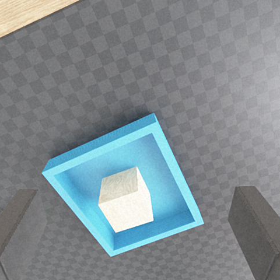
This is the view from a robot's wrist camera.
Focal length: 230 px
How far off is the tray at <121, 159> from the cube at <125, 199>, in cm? ~4.2 centimeters
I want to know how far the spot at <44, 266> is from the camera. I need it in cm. ~29.5 centimeters
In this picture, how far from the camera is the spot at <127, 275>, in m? ~0.313 meters
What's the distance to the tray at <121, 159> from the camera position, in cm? ~22.3 centimeters
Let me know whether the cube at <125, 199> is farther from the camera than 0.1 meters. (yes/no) yes
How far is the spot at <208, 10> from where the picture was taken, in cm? ~17.1 centimeters
